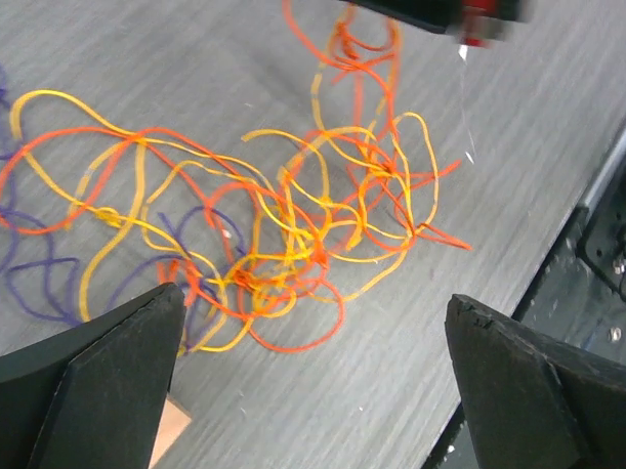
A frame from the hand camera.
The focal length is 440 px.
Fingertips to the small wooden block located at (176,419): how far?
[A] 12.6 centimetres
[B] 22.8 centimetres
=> A
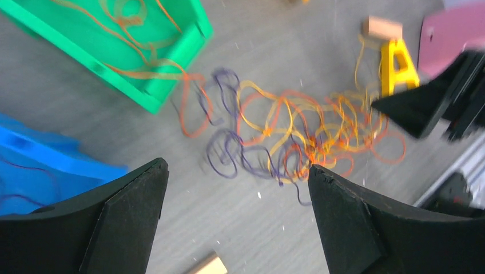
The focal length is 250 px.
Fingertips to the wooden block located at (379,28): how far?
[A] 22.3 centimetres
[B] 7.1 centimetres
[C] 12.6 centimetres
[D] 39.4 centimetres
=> D
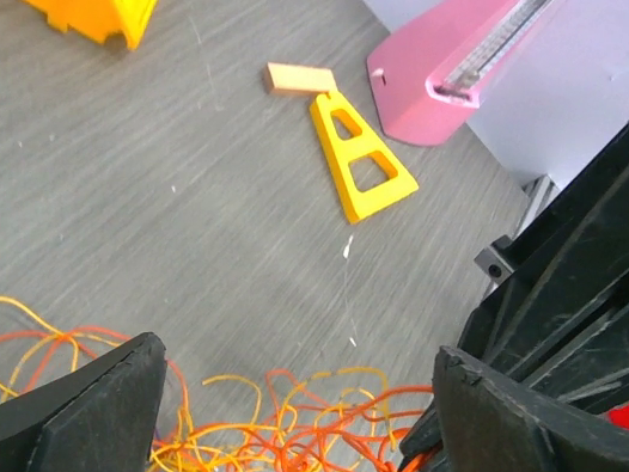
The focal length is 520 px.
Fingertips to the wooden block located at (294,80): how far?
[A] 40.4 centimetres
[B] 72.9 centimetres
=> A
